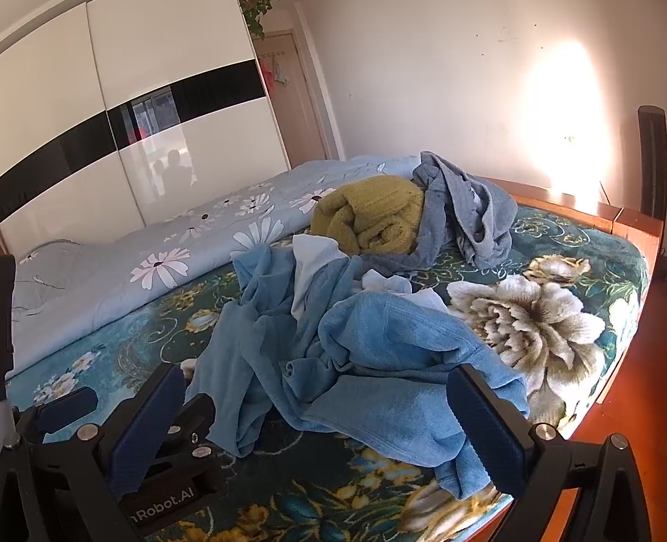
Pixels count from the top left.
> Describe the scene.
A bedroom is seen from behind an open black gripper, with rumpled clothes or fabrics in blue, grey-blue and olive lying on a bed with a dark floral cover. A light blue quilt with a daisy pattern is pushed to the far side of the bed. Behind it are a large wardrobe, a door and a pale wall with a bright patch of light.
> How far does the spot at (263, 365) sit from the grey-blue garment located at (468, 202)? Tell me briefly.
Roughly 358mm.
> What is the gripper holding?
The gripper's jaws are open and don't appear to be holding anything.
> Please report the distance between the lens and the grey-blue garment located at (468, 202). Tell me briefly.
It's roughly 425mm from the lens.
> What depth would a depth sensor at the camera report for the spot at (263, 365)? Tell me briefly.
Around 284mm.
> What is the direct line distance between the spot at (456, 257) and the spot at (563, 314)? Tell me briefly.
About 206mm, straight-line.
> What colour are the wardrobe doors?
White with a black band
